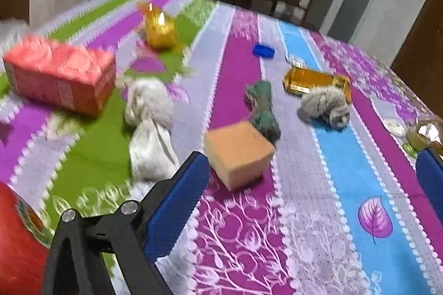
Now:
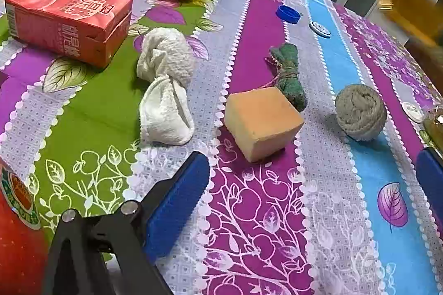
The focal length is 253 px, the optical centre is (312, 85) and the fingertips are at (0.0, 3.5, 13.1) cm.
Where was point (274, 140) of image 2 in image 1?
[247, 169]
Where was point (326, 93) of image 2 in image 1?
[303, 121]
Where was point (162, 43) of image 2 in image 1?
[144, 92]
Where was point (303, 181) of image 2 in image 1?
[282, 203]
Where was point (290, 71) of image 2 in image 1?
[264, 105]
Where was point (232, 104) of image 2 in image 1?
[208, 141]
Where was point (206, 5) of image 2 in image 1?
[184, 53]
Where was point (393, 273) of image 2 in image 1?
[380, 282]
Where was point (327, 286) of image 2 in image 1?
out of view
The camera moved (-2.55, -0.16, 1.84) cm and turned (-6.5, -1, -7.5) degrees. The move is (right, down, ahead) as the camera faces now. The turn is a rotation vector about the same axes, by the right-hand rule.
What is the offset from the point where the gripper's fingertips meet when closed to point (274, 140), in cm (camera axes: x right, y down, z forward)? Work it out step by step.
Same point in image 1: (247, 169)
Lens distortion: too large to triangulate
Depth ≈ 16.4 cm
Right of the camera ≈ -2.6 cm
Down from the camera ≈ 3.7 cm
From the fingertips = (right, down, depth) − fingertips = (-2.6, 3.7, 16.4) − (0.0, 3.5, 13.1) = (-2.6, 0.2, 3.3) cm
Between the fingers? no
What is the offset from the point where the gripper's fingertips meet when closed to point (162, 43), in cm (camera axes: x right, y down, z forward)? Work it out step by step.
Same point in image 1: (144, 92)
Lens distortion: too large to triangulate
Depth ≈ 15.6 cm
Right of the camera ≈ -10.8 cm
Down from the camera ≈ -3.0 cm
From the fingertips = (right, down, depth) − fingertips = (-10.8, -3.0, 15.6) − (0.0, 3.5, 13.1) = (-10.8, -6.5, 2.5) cm
Between the fingers? no
